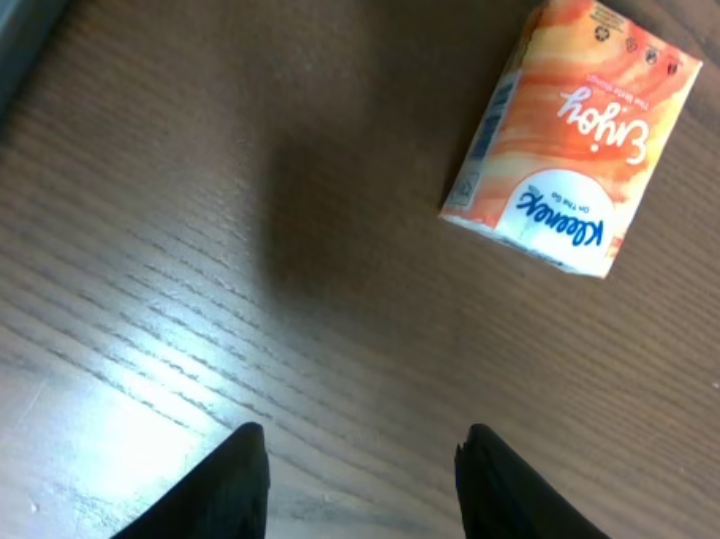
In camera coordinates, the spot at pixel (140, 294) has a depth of 16.8 centimetres.
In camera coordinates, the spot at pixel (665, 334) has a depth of 19.9 centimetres.
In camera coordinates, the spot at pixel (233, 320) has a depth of 17.4 centimetres.
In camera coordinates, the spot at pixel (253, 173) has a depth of 16.8 centimetres.
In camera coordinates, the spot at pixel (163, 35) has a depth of 15.9 centimetres.
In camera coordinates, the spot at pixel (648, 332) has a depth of 19.8 centimetres.
